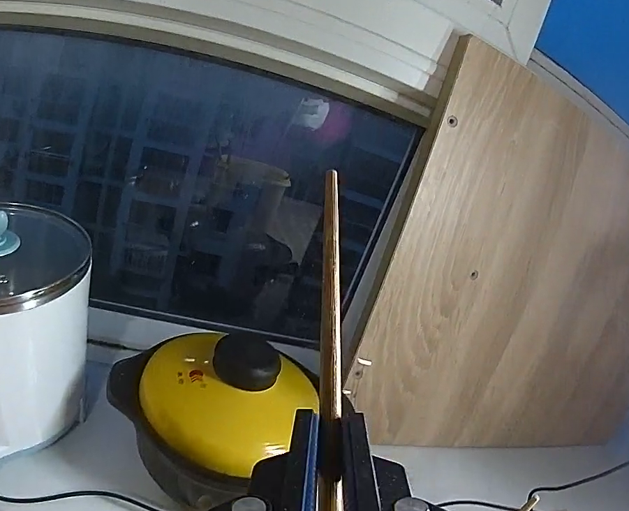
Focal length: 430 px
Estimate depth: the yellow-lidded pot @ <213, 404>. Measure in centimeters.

Roughly 26.9 centimeters from the viewpoint.

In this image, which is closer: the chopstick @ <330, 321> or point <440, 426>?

Should be the chopstick @ <330, 321>.

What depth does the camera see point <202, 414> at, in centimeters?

Its depth is about 26.3 centimeters.

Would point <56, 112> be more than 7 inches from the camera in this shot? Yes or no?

Yes

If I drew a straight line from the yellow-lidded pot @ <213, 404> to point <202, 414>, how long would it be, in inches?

It comes to 0.4 inches.

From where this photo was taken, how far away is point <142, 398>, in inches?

The camera is 10.8 inches from point <142, 398>.

